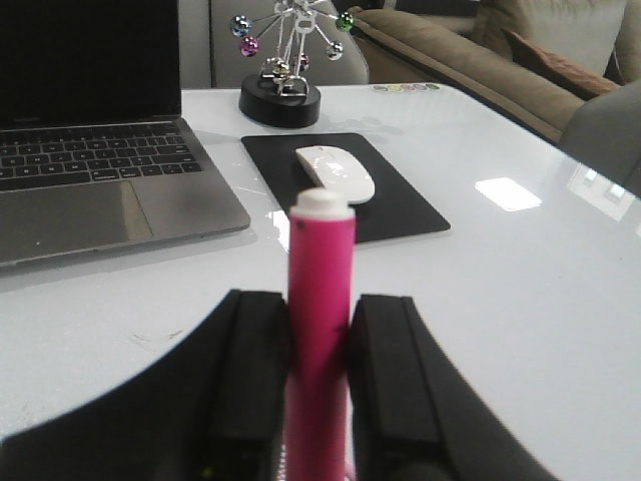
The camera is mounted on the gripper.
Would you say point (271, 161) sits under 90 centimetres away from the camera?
yes
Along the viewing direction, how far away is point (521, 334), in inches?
15.5 inches
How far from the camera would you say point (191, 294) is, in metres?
0.362 metres
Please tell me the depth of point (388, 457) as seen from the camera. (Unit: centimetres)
7.2 centimetres
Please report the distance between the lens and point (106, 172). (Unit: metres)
0.447 metres
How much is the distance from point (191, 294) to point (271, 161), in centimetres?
21.5 centimetres
